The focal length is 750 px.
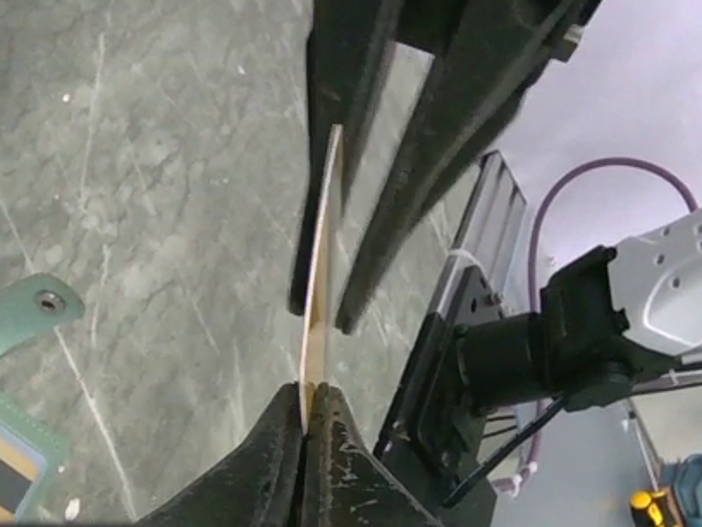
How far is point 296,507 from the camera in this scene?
0.09 metres

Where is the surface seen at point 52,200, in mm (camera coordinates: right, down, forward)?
(-121, -25, 301)

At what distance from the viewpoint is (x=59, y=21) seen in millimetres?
333

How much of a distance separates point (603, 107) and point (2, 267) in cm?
57.6

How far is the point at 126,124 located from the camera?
1.142 ft

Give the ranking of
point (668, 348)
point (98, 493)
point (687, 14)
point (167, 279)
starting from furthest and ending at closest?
point (687, 14)
point (668, 348)
point (167, 279)
point (98, 493)

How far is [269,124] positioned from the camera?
1.457 feet

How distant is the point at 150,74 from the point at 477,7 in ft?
0.89

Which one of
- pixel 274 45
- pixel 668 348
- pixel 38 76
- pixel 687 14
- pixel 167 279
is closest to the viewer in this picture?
pixel 38 76

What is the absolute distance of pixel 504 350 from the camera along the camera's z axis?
51.1cm

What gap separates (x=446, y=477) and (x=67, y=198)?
0.980 feet

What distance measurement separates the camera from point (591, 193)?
75.4 cm

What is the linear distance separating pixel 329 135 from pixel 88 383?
7.30 inches

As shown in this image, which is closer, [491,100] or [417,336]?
[491,100]

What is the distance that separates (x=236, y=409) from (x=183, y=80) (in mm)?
173

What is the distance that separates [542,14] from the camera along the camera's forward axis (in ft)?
0.44

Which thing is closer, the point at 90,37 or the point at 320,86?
the point at 320,86

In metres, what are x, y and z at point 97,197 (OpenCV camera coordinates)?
(-0.109, -0.028, 0.321)

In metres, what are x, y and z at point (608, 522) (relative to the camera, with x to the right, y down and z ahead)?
(0.259, 0.260, 0.732)

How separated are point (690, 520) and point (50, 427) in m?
0.81

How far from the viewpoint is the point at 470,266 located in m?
0.62

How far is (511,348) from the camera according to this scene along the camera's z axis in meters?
0.51

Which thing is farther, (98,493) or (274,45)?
(274,45)
